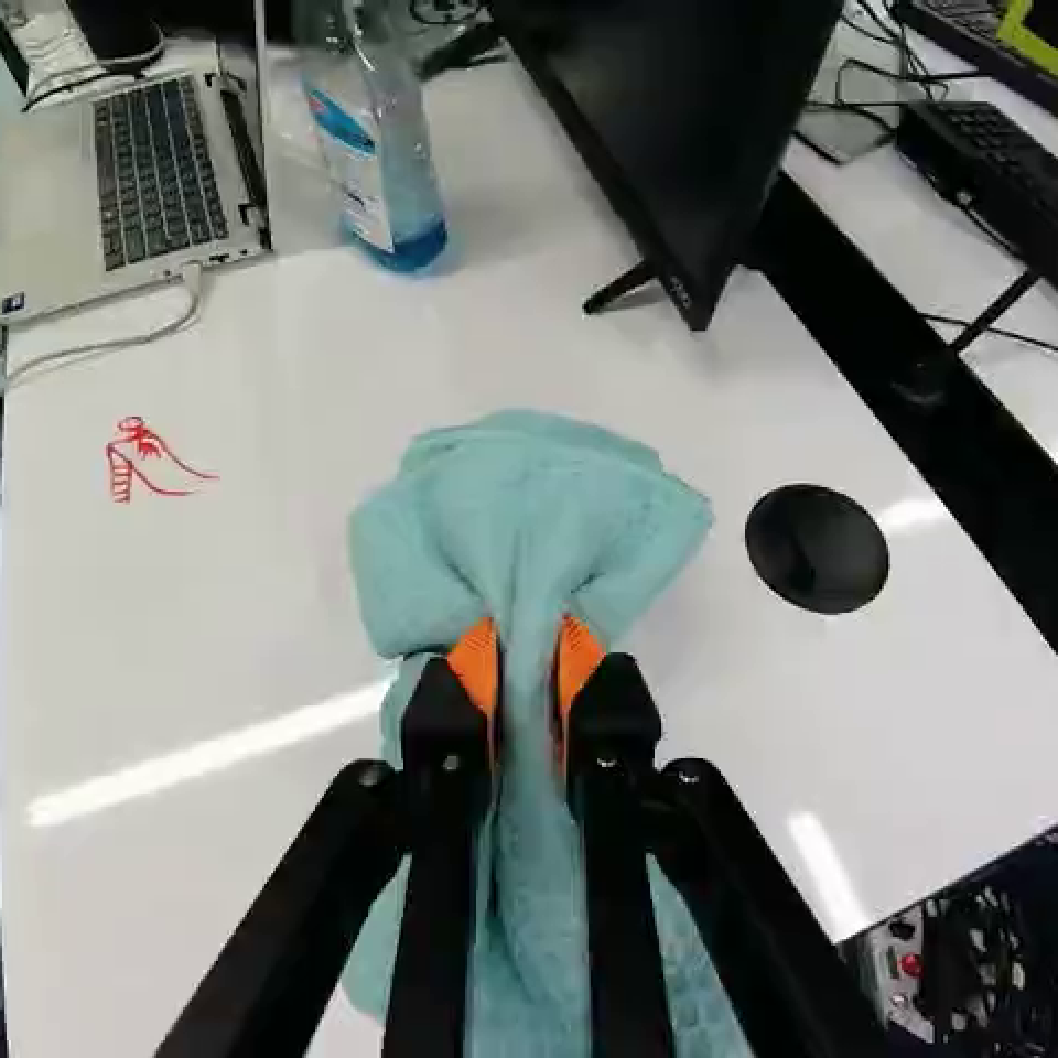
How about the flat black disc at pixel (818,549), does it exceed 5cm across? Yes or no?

yes

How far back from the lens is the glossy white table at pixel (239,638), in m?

0.318

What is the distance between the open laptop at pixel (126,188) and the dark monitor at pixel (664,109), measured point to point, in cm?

46.8

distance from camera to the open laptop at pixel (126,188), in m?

0.464

